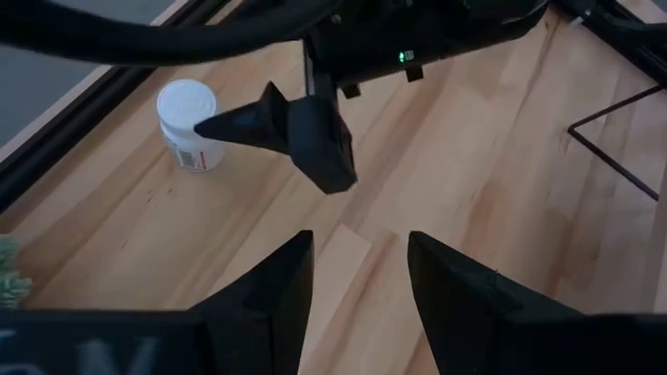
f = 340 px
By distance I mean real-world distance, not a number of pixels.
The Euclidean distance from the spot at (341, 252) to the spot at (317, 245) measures 27 millimeters.
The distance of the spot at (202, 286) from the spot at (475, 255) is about 305 millimeters.
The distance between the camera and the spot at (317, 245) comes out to 354 millimeters.
